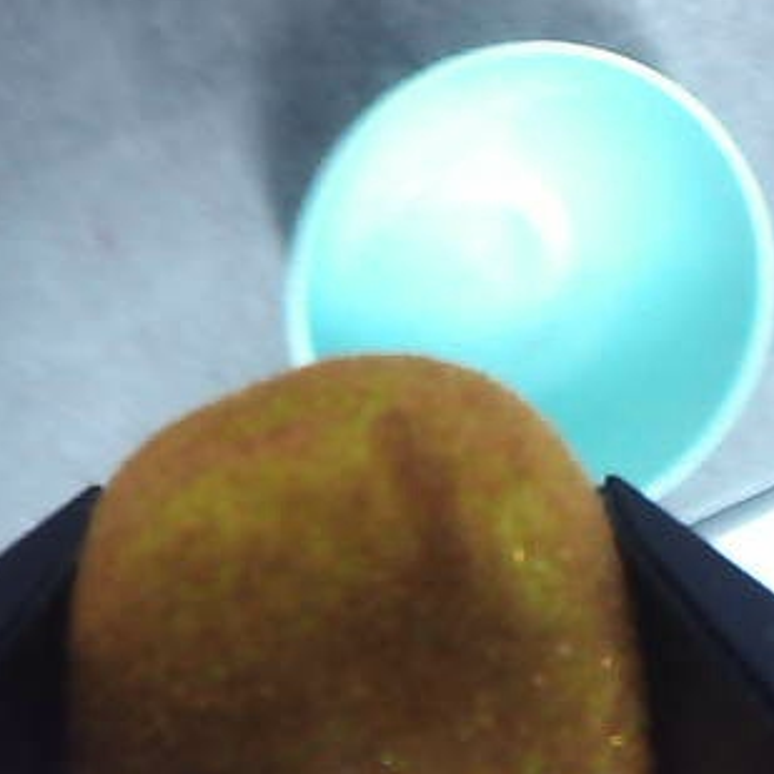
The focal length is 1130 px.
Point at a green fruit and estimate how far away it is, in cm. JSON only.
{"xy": [354, 602], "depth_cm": 8.6}
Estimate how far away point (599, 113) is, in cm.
31.6
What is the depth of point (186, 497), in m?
0.093
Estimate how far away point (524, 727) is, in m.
0.084
